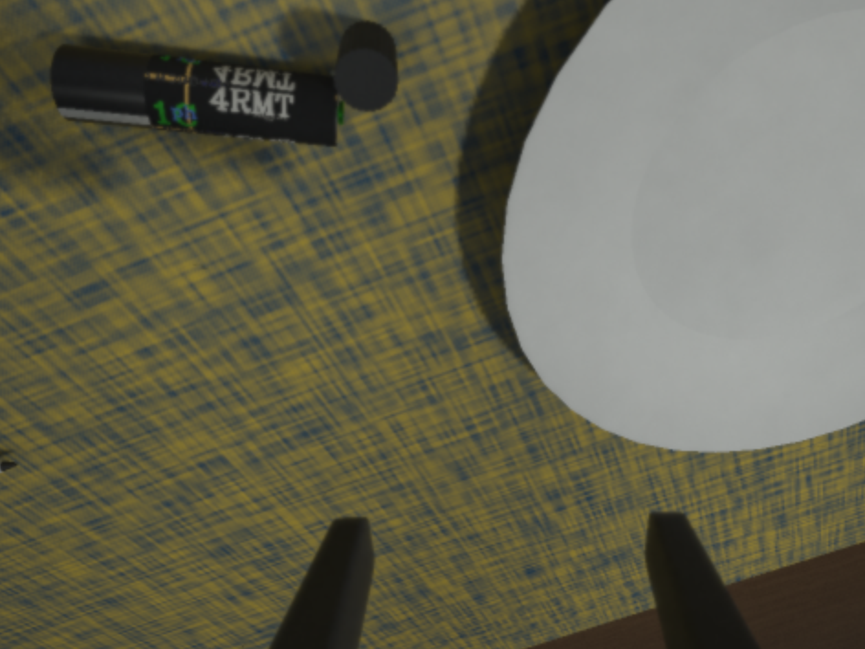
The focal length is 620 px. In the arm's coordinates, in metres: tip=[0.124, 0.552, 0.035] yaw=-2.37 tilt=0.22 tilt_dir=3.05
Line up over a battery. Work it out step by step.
Battery: pixel (195, 96)
Spot straight below the gripper: (446, 189)
Gap right in the picture: about -0.060 m
Gap up in the picture: about 0.040 m
Picture right, in the arm's axes = (cos(yaw), sin(yaw)) = (cos(-2.37), sin(-2.37)) = (-0.717, -0.697)
Picture up, in the arm's axes = (-sin(yaw), cos(yaw)) = (0.697, -0.717)
Move = gap right * picture right + gap up * picture up = -0.060 * (-0.717, -0.697) + 0.040 * (0.697, -0.717) = (0.071, 0.013) m
Target = tip + move = (0.124, 0.552) + (0.071, 0.013) = (0.195, 0.565) m
Distance to move = sqrt(0.071^2 + 0.013^2) = 0.072 m
Lined up before the move (within 0.02 m)? 0.072 >= 0.02, so no
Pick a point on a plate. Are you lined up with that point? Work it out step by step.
Plate: pixel (812, 149)
Spot straight below the gripper: (446, 189)
Gap right in the picture: about 0.119 m
Gap up in the picture: about 0.005 m
Picture right, in the arm's axes = (cos(yaw), sin(yaw)) = (cos(-2.37), sin(-2.37)) = (-0.717, -0.697)
Picture up, in the arm's axes = (-sin(yaw), cos(yaw)) = (0.697, -0.717)
Move = gap right * picture right + gap up * picture up = 0.119 * (-0.717, -0.697) + 0.005 * (0.697, -0.717) = (-0.082, -0.087) m
Target = tip + move = (0.124, 0.552) + (-0.082, -0.087) = (0.042, 0.465) m
Distance to move = sqrt((-0.082)^2 + (-0.087)^2) = 0.120 m
Lined up (within 0.02 m)? 0.120 >= 0.02, so no
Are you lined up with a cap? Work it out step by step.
Cap: pixel (367, 66)
Spot straight below the gripper: (446, 189)
Gap right in the picture: about -0.017 m
Gap up in the picture: about 0.047 m
Picture right, in the arm's axes = (cos(yaw), sin(yaw)) = (cos(-2.37), sin(-2.37)) = (-0.717, -0.697)
Picture up, in the arm's axes = (-sin(yaw), cos(yaw)) = (0.697, -0.717)
Move = gap right * picture right + gap up * picture up = -0.017 * (-0.717, -0.697) + 0.047 * (0.697, -0.717) = (0.045, -0.022) m
Target = tip + move = (0.124, 0.552) + (0.045, -0.022) = (0.169, 0.530) m
Distance to move = sqrt(0.045^2 + (-0.022)^2) = 0.050 m
Lined up (within 0.02 m)? 0.050 >= 0.02, so no
